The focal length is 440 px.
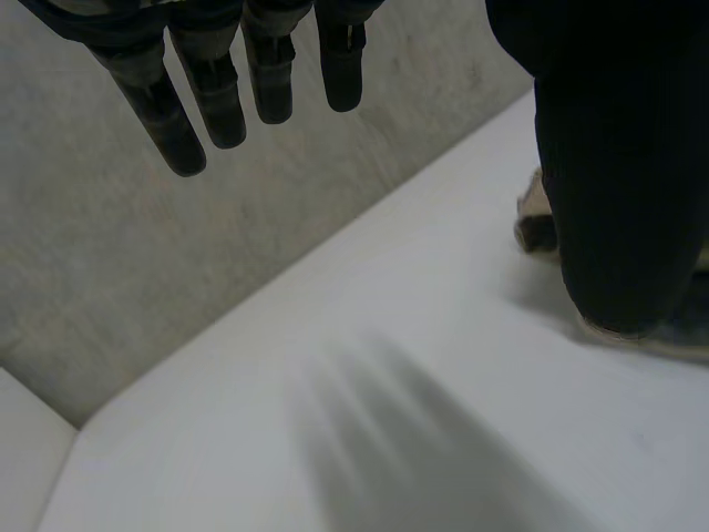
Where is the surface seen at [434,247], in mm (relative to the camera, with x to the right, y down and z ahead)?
(80, -22, 441)

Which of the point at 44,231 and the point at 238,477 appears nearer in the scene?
the point at 238,477

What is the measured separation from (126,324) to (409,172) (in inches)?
18.44

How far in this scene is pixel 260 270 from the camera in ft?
2.10

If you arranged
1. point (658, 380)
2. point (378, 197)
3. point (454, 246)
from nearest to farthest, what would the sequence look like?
point (658, 380) → point (454, 246) → point (378, 197)

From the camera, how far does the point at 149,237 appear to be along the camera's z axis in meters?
0.58

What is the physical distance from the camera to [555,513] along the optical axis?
17.6 centimetres

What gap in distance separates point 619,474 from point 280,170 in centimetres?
54.2

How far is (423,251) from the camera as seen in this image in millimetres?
447

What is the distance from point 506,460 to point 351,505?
0.09 metres

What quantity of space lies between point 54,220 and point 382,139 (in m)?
0.46

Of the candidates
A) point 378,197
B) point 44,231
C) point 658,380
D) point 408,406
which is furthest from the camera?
point 378,197

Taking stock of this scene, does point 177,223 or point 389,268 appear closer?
point 389,268

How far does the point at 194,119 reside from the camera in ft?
1.85

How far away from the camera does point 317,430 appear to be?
30.2 cm

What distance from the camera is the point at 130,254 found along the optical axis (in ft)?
1.89

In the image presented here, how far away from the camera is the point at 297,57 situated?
59.4 centimetres

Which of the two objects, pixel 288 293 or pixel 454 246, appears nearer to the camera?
pixel 454 246

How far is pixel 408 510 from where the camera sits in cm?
21.4

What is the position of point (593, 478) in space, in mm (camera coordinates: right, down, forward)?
(99, 87, 179)

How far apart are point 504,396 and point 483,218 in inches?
9.08

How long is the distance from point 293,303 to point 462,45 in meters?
0.48

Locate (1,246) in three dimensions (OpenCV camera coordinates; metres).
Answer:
(-0.431, -0.028, 0.524)
